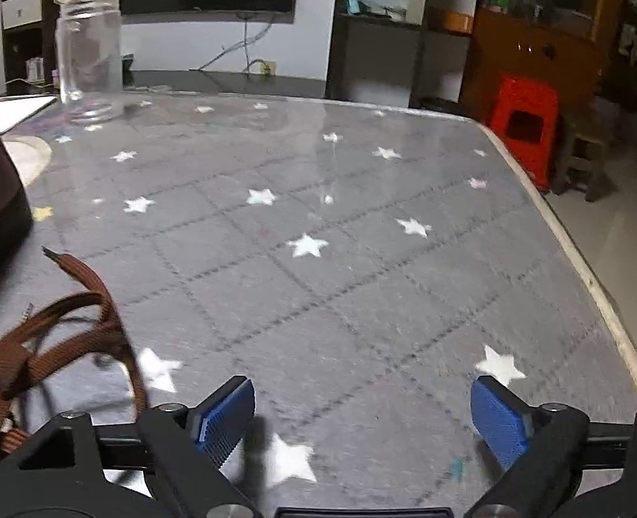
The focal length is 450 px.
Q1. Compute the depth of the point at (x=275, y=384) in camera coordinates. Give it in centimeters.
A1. 17.0cm

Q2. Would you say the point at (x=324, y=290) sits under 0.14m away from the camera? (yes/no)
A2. no

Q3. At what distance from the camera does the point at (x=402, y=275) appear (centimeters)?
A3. 23.5cm

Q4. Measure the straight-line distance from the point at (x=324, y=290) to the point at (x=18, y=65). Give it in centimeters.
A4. 276.6cm

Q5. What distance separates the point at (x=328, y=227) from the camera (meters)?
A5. 0.271m

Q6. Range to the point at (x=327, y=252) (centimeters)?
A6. 24.9cm

